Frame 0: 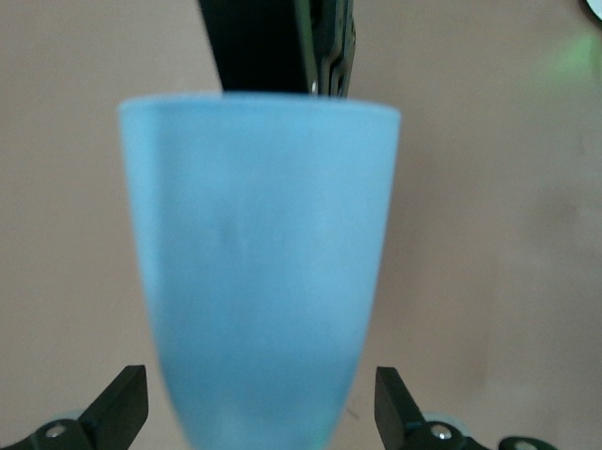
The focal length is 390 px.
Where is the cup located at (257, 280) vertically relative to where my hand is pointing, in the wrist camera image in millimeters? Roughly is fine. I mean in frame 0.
Up: 54 millimeters.
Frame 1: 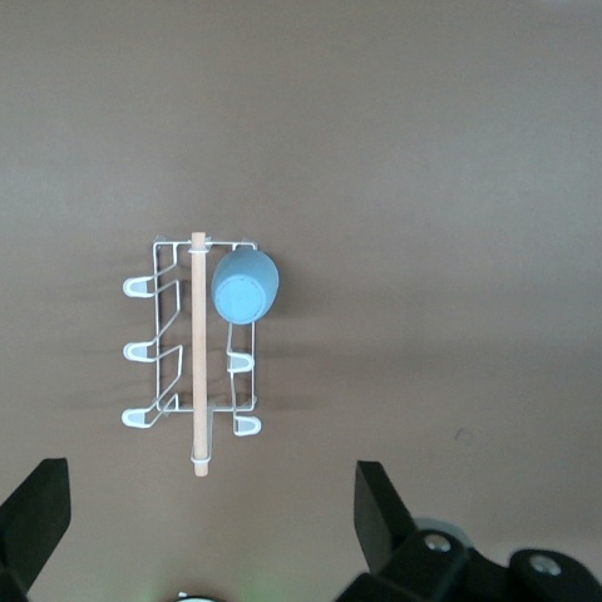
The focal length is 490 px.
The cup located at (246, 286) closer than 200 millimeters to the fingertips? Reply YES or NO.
NO.
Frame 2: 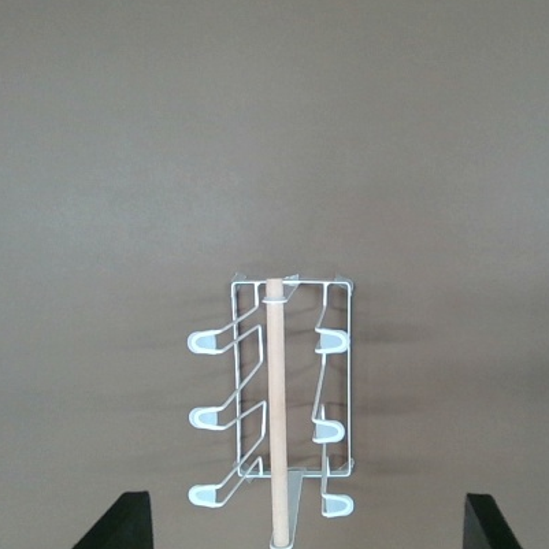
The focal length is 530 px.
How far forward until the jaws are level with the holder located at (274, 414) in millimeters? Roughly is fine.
269 millimeters.
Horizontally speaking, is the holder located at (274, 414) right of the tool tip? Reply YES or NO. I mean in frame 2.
NO.
